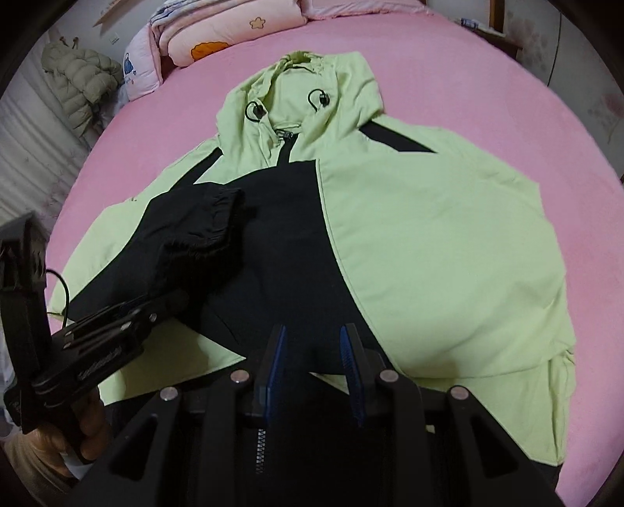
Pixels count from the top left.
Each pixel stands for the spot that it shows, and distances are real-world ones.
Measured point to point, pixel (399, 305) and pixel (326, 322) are 58 millimetres apart.
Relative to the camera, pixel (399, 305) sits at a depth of 176 millimetres.
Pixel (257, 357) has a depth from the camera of 89 millimetres.
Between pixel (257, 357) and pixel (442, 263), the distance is 161 millimetres.
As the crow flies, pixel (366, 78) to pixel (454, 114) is 136 millimetres.
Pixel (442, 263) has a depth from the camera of 178 millimetres.
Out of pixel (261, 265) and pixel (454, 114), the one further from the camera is pixel (454, 114).
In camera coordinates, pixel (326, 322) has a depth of 168 millimetres.
